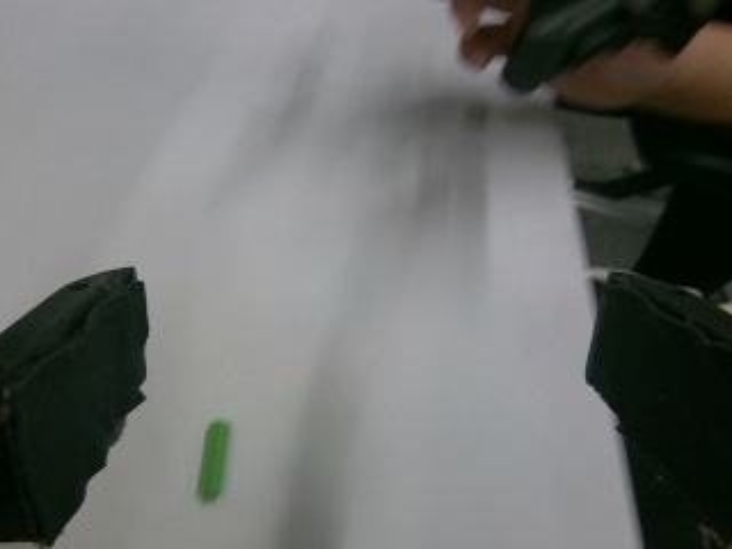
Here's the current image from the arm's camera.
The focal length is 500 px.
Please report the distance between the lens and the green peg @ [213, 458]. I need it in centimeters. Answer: 16 centimeters
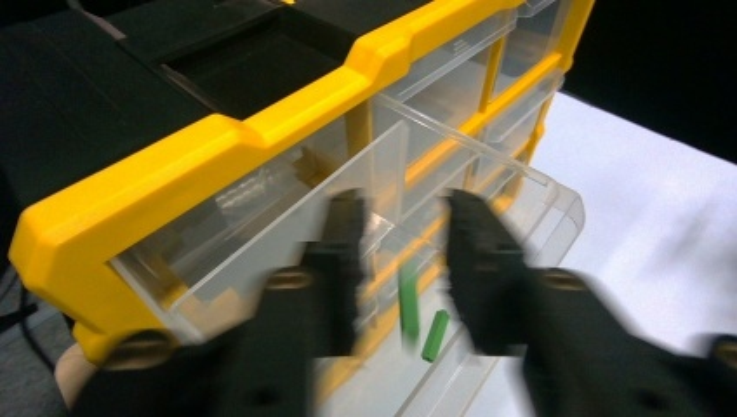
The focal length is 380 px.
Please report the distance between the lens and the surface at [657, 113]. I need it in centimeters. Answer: 113 centimeters
